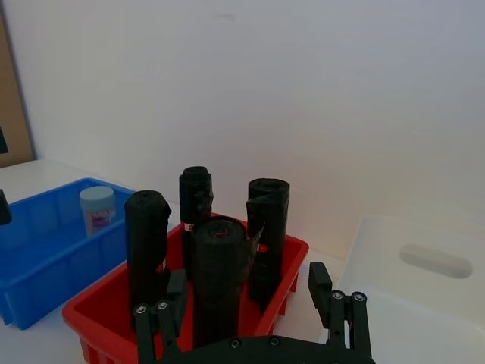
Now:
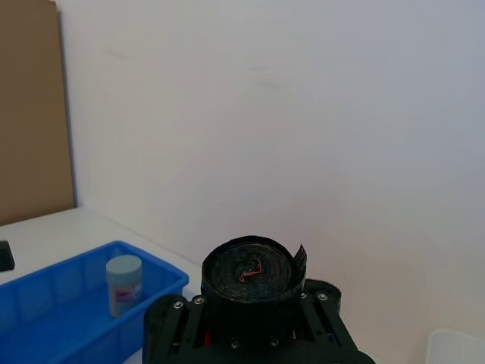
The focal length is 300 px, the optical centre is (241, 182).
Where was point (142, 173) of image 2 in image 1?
[103, 116]
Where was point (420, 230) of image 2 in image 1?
[353, 139]
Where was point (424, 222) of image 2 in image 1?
[356, 132]
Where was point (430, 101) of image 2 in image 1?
[359, 23]
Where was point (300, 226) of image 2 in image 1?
[256, 149]
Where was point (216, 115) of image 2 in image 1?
[172, 50]
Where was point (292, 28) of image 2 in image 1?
out of view
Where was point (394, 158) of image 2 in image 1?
[331, 77]
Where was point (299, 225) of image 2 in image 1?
[255, 148]
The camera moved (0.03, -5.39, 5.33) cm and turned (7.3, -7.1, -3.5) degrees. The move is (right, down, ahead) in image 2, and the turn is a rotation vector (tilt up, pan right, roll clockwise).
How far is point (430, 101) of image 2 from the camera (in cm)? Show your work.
Match in image 1: (359, 23)
Lens distortion: small
Without the rotation = (359, 23) rotated by (-7.3, 7.1, 3.5) degrees = (405, 70)
Shift in y = 70 - 101 = -31 px
Pixels from centre = 70 - 182 = -112 px
Depth = (focal length × move down - pixels from centre × move ahead) / shift = (300 × (-5.39) - (-112) × 5.33) / (-31) = (-1617 - (-596.96)) / (-31) = -1020.04 / (-31) = 32.9 cm
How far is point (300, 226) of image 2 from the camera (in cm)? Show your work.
Match in image 1: (256, 149)
Lens distortion: small
Without the rotation = (256, 149) rotated by (-7.3, 7.1, 3.5) degrees = (294, 189)
Shift in y = 189 - 226 = -37 px
Pixels from centre = 189 - 182 = 7 px
Depth = (focal length × move down - pixels from centre × move ahead) / shift = (300 × (-5.39) - 7 × 5.33) / (-37) = (-1617 - 37.31) / (-37) = -1654.31 / (-37) = 44.7 cm
